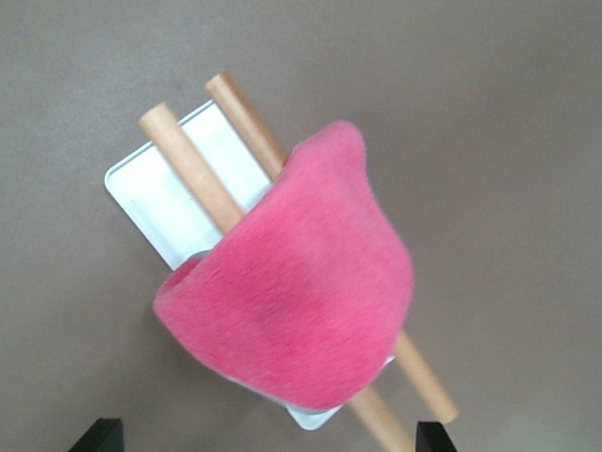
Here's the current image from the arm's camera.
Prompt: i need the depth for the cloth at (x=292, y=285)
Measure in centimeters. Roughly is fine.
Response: approx. 22 centimeters

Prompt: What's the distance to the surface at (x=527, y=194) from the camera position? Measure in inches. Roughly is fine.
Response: approx. 17 inches

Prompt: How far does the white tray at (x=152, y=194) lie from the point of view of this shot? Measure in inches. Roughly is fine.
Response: approx. 13 inches

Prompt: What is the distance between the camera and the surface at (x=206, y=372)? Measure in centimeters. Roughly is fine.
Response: approx. 35 centimeters

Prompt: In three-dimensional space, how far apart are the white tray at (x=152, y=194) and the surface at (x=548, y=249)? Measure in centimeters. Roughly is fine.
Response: approx. 34 centimeters

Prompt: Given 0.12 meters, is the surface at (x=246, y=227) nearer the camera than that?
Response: no

